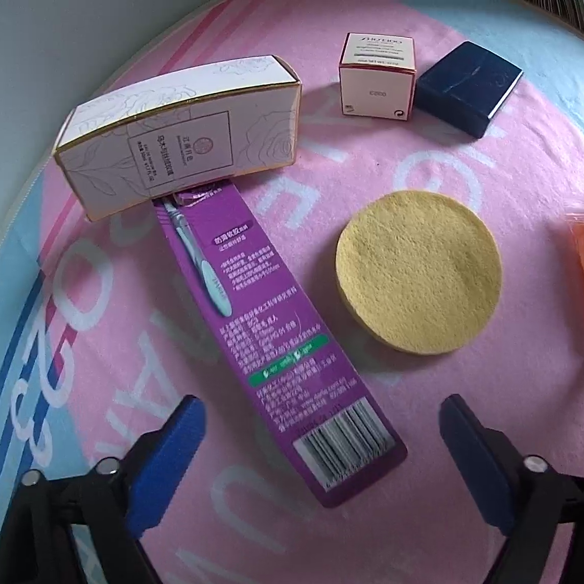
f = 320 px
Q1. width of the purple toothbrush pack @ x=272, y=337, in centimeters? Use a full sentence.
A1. The breadth of the purple toothbrush pack @ x=272, y=337 is about 4.2 cm.

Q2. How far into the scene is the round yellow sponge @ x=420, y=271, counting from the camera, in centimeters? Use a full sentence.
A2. The round yellow sponge @ x=420, y=271 appears at a camera distance of 12.7 cm.

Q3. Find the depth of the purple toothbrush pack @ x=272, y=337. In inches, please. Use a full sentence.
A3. Looking through the camera, the purple toothbrush pack @ x=272, y=337 is about 4.9 in away.

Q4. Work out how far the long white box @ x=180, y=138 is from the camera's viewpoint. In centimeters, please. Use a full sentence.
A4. The camera sees the long white box @ x=180, y=138 at a depth of 10.9 cm.

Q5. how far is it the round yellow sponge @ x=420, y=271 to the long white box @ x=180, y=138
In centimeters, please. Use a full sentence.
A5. The Euclidean distance from the round yellow sponge @ x=420, y=271 to the long white box @ x=180, y=138 measures 11.8 cm.

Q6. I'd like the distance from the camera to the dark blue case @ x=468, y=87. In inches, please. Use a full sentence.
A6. The camera is separated from the dark blue case @ x=468, y=87 by 5.4 in.

